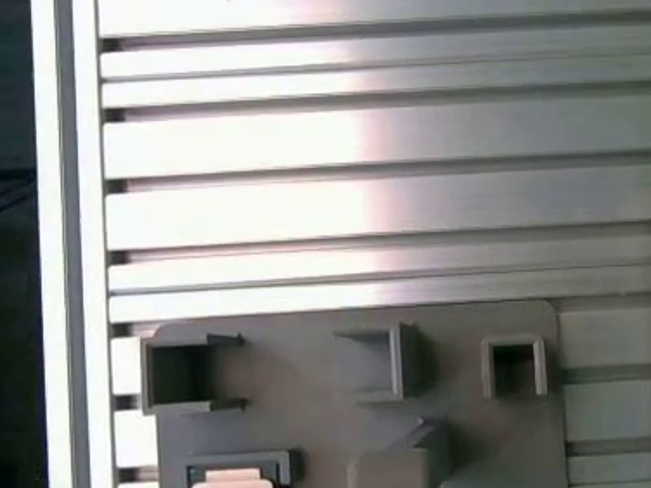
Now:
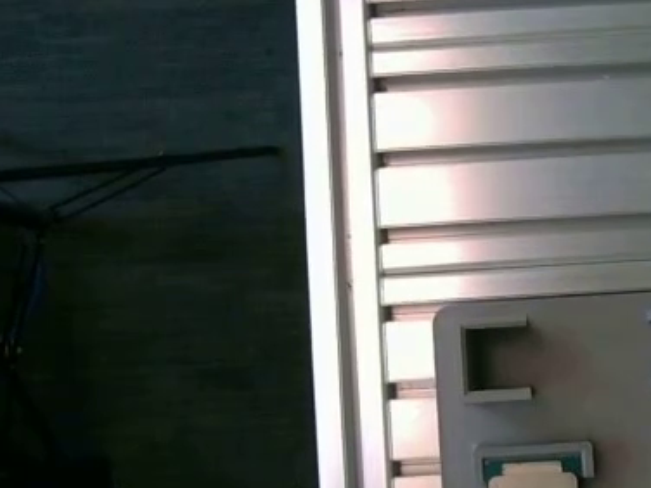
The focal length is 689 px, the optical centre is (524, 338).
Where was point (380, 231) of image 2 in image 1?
[110, 252]
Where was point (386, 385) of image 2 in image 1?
[115, 397]
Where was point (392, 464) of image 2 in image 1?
[119, 471]
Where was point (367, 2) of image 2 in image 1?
[101, 37]
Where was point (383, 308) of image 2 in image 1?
[112, 326]
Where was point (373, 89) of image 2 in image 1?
[105, 119]
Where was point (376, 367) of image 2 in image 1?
[104, 380]
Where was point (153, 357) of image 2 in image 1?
hidden
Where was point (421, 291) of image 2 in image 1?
[149, 310]
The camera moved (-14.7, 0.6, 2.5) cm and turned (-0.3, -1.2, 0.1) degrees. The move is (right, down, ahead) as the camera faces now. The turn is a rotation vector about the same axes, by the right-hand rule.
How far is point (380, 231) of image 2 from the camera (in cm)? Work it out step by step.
In image 1: (110, 252)
Lens distortion: small
Corrected for the turn = (110, 252) rotated by (0.3, 1.2, -0.1) degrees = (129, 250)
Parallax in x = 129 − 380 = -251 px
Pixels from centre = 129 − 524 = -395 px
Depth = (focal length × move right − pixels from centre × move ahead) / parallax = (689 × (-14.7) − (-395) × 2.5) / (-251) = (-10128.3 − (-987.5)) / (-251) = -9140.8 / (-251) = 36.4 cm
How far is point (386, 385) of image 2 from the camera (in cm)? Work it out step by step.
In image 1: (115, 397)
Lens distortion: small
Corrected for the turn = (115, 397) rotated by (0.3, 1.2, -0.1) degrees = (135, 393)
Parallax in x = 135 − 386 = -251 px
Pixels from centre = 135 − 524 = -389 px
Depth = (focal length × move right − pixels from centre × move ahead) / parallax = (689 × (-14.7) − (-389) × 2.5) / (-251) = (-10128.3 − (-972.5)) / (-251) = -9155.8 / (-251) = 36.5 cm
